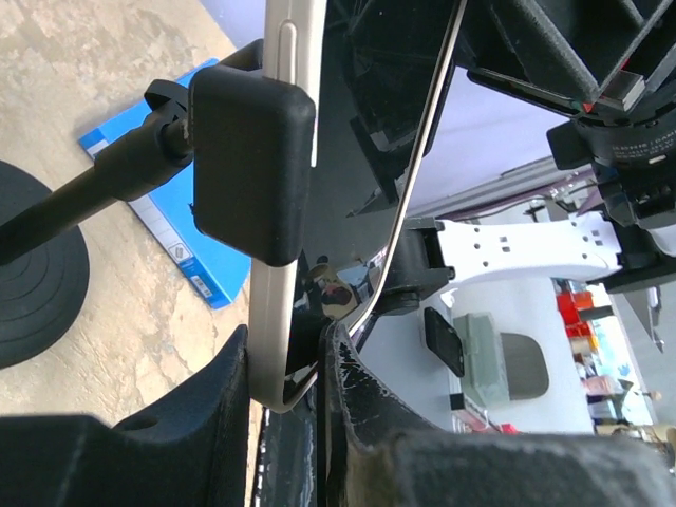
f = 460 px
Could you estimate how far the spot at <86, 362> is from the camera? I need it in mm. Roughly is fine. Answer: 260 mm
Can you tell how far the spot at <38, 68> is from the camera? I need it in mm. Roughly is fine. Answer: 286 mm
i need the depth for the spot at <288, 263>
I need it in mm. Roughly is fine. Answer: 102 mm
